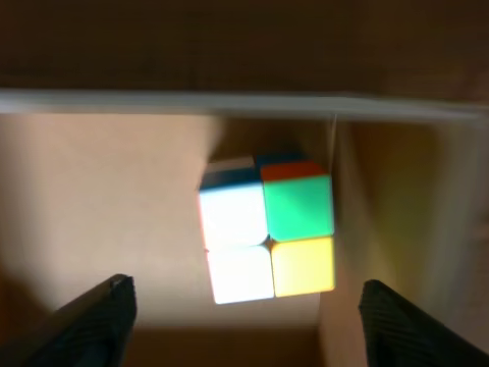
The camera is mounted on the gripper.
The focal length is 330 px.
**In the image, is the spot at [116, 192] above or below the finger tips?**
Above.

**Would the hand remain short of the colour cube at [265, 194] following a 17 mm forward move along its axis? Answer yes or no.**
Yes.

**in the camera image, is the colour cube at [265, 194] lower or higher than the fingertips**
Higher.

